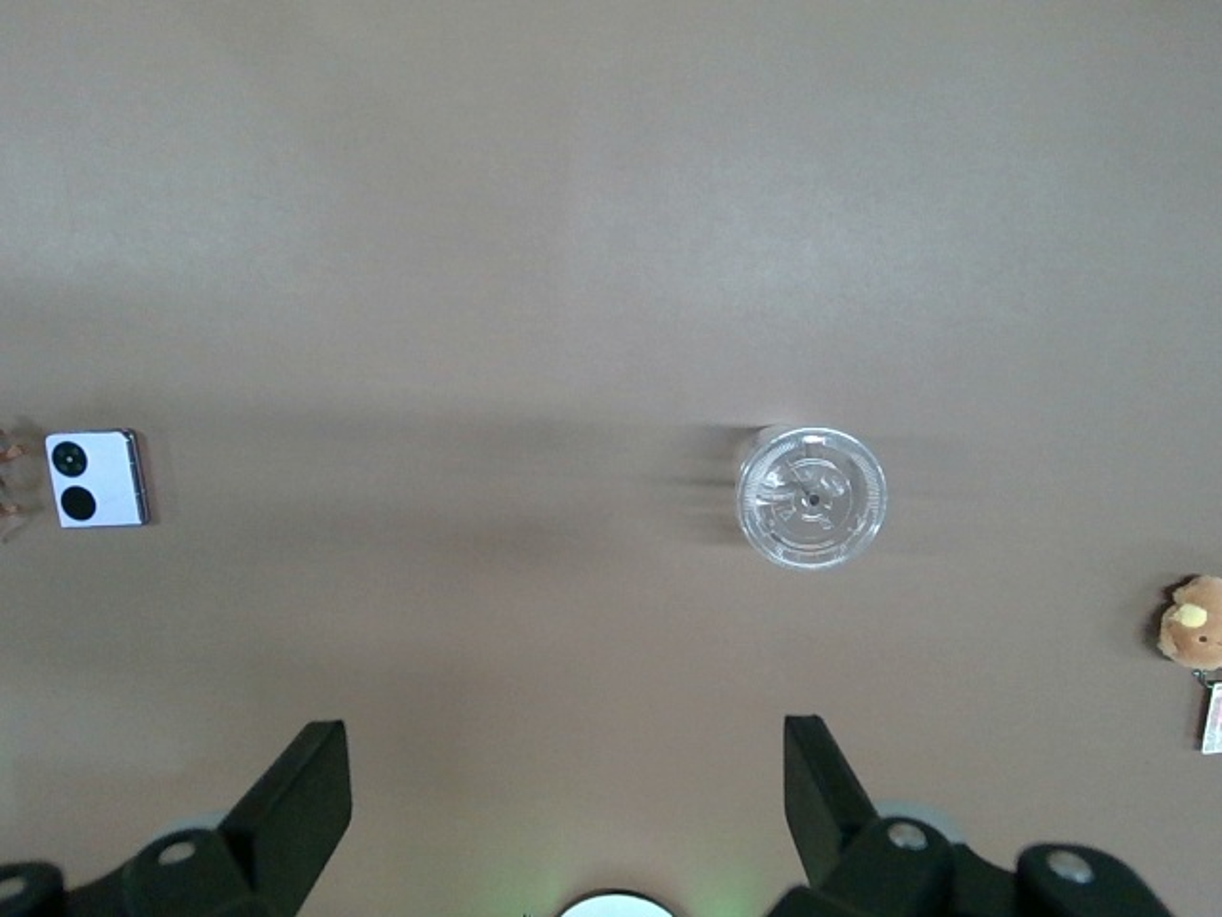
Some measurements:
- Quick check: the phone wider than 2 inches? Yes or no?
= Yes
